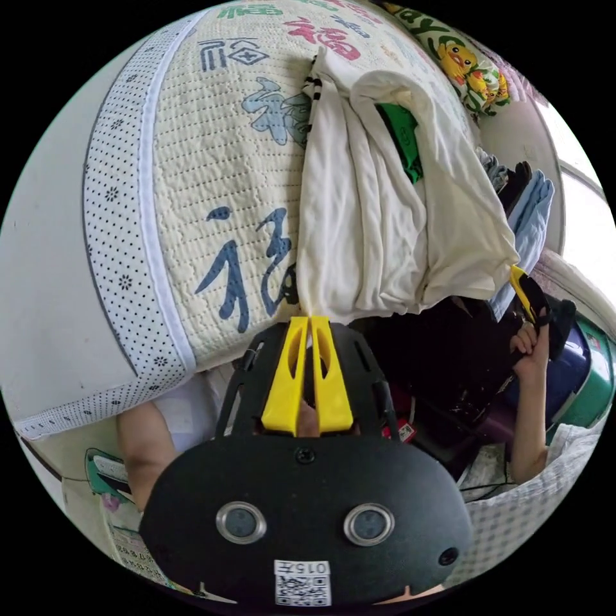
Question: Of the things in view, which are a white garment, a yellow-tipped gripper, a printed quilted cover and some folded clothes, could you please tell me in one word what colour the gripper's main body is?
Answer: Black

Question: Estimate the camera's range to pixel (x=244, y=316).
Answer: 5.4 in.

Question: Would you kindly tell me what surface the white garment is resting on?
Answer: A quilted cover with printed characters

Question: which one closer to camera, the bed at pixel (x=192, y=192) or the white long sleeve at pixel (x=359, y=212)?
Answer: The bed is nearer.

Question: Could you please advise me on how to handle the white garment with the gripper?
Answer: Pinch the fabric gently by an edge and lift it slowly so that it doesn't snag or stretch.

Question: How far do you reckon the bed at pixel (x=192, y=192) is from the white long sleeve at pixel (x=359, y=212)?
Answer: My estimate is 5.4 in.

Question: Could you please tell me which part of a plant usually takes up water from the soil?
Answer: The roots

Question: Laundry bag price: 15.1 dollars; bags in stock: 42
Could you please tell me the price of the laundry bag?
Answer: The laundry bag costs 15.1 dollars.

